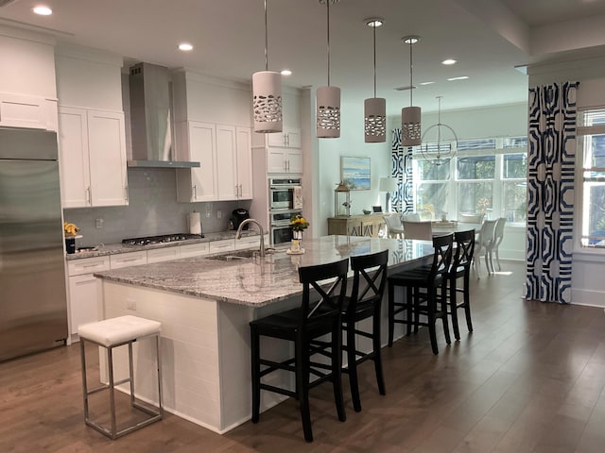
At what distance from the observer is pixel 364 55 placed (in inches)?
210

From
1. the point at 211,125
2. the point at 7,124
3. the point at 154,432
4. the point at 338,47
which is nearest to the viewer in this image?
the point at 154,432

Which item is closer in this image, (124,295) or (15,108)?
(124,295)

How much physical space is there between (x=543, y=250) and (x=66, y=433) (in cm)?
539

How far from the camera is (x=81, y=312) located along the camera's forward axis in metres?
4.82

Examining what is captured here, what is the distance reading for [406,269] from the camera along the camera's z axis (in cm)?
485

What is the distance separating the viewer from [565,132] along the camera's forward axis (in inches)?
227

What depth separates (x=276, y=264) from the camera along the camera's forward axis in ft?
12.5

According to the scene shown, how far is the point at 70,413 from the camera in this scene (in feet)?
10.8

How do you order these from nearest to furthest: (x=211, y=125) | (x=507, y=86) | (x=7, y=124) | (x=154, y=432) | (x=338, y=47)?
(x=154, y=432), (x=7, y=124), (x=338, y=47), (x=211, y=125), (x=507, y=86)

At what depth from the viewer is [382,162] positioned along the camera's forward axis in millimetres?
10289

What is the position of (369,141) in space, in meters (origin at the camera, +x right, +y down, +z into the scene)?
(0.58, -0.75, 4.36)

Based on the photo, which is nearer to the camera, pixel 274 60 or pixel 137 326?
pixel 137 326

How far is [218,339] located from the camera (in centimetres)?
293

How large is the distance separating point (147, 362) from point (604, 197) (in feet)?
17.1

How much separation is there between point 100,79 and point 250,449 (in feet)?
13.2

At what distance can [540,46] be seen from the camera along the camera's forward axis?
18.0ft

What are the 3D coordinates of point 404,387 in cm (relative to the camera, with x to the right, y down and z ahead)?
(74, 117, 360)

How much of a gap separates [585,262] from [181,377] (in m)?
4.93

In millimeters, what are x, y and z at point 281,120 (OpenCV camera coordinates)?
(-144, -722, 3371)

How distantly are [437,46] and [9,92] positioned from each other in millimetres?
4030

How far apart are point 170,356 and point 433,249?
8.70ft

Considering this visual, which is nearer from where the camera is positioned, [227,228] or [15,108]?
[15,108]
